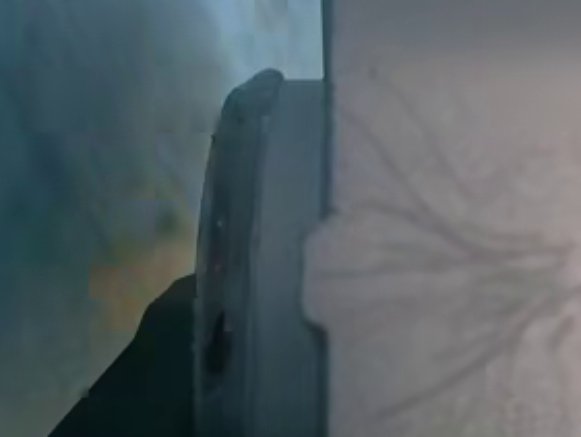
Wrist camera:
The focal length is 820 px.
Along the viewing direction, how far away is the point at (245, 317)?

2.6 in.

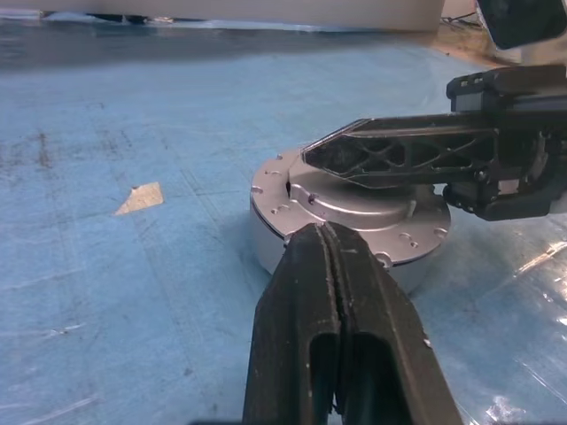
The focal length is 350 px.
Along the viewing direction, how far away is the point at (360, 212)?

5.8 in.

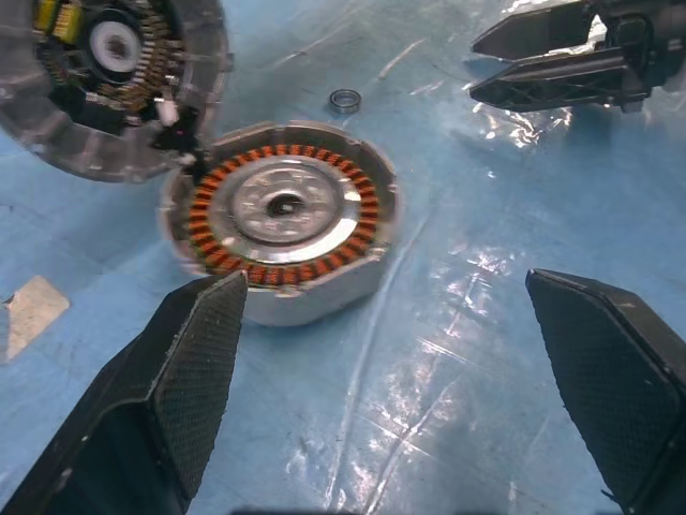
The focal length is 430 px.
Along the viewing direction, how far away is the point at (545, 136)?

9.2 in.

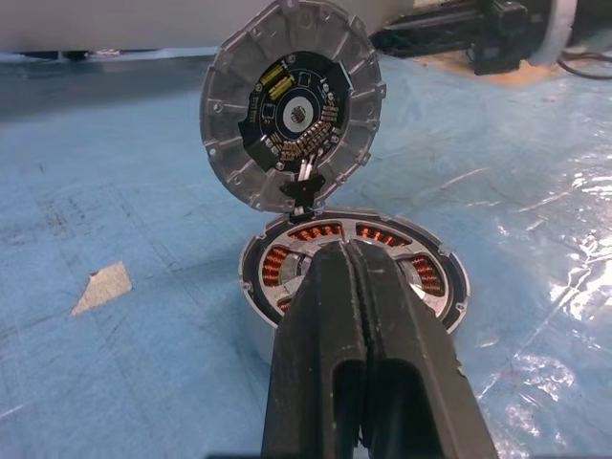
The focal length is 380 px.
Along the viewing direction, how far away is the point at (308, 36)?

6.3 in.

